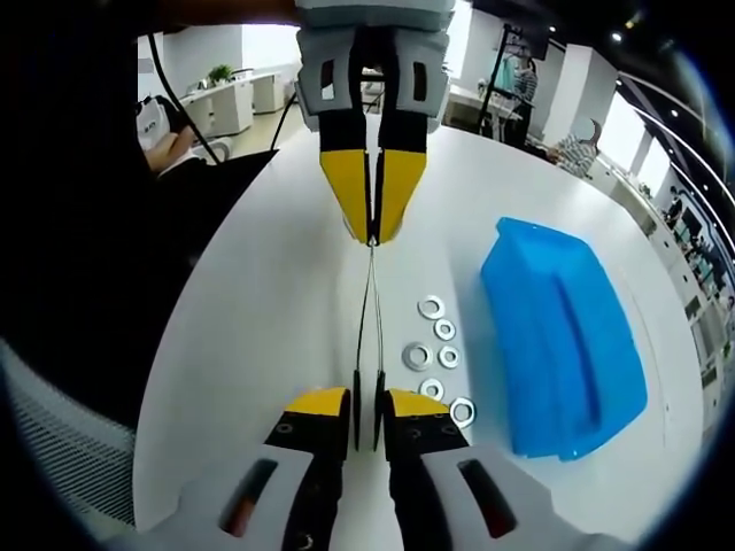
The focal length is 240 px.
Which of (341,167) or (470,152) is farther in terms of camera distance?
(470,152)

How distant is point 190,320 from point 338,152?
0.150 m

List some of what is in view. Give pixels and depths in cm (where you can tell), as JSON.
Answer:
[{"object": "blue container", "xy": [511, 323], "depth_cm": 13.9}, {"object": "tweezers", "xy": [380, 388]}]

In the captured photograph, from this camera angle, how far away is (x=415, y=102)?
0.093 m

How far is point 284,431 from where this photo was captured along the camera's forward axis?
0.210ft

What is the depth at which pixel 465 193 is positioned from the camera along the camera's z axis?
0.278 meters

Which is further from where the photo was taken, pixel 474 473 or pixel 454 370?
pixel 454 370

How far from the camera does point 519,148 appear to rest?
1596 mm

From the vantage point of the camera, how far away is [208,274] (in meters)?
0.165

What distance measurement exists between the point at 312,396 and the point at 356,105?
133 millimetres

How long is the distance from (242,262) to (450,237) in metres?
0.186

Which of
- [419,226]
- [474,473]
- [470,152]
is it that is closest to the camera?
[474,473]

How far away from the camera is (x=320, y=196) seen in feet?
0.785

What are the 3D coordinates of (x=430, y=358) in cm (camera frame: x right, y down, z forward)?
(3.8, 4.9, 14.3)

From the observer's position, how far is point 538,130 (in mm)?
2497

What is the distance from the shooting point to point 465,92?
1.715m

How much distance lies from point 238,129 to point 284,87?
4.604 feet

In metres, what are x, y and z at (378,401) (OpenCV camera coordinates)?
(0.005, 0.064, 0.118)
